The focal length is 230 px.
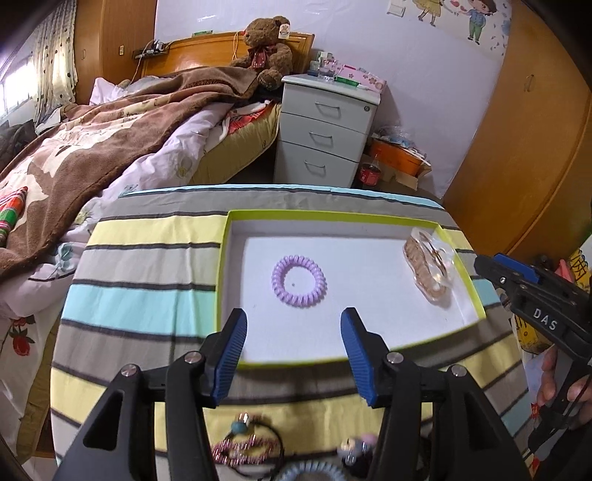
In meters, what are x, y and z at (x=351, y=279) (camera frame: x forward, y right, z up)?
(0.229, 0.060, -0.026)

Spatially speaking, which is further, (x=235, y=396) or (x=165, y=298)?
(x=165, y=298)

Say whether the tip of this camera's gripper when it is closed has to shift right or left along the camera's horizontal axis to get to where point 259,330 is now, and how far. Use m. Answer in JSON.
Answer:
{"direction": "left", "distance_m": 0.028}

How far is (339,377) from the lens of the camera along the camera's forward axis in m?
0.166

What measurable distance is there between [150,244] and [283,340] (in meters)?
0.180

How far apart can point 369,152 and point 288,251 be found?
1004 millimetres

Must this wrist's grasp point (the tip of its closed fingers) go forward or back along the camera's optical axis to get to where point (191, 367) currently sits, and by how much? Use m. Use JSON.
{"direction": "back", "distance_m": 0.063}

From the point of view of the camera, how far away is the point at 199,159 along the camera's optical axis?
557mm

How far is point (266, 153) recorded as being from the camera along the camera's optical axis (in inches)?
42.42

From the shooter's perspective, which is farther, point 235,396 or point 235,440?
point 235,396

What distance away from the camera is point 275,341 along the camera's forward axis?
17.8cm

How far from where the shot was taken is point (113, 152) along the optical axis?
427 mm

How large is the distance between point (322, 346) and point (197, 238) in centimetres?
17.0

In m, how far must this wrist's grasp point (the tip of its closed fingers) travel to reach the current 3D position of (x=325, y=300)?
0.085

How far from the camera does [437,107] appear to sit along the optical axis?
0.881 m

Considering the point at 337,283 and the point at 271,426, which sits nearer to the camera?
the point at 271,426

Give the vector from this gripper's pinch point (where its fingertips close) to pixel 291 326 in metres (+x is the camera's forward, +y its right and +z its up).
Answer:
(0.057, -0.001, -0.027)

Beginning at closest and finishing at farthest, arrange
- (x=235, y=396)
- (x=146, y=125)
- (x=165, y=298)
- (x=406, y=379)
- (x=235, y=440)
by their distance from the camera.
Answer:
(x=406, y=379) → (x=235, y=440) → (x=235, y=396) → (x=165, y=298) → (x=146, y=125)

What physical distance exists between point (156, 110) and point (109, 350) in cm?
90.3

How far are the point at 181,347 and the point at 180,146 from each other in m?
0.495

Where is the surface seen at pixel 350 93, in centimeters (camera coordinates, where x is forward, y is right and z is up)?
(69.2, 22.1, 61.5)

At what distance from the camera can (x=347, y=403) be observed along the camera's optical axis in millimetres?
152

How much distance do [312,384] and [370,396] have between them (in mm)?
112

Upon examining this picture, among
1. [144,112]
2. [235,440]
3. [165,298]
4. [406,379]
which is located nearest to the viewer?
[406,379]

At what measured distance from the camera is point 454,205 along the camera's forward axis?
1.048 meters

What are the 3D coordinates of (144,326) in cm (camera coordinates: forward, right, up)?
(16.5, -13.3, -6.5)

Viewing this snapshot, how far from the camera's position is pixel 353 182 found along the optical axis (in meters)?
1.059
